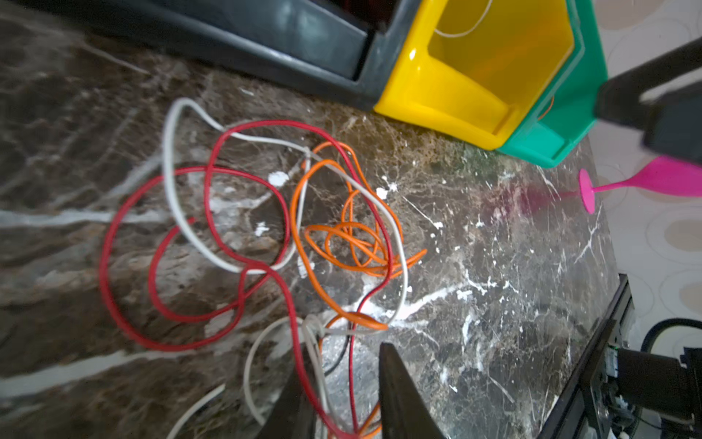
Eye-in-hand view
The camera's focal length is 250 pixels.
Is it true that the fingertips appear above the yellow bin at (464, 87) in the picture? no
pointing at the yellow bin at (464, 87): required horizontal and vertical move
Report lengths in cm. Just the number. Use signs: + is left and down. -6.4, -8.7
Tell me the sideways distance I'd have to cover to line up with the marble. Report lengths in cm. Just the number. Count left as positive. -15.5
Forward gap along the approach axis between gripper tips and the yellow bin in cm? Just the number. 8.8
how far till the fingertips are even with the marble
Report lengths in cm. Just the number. 11.8
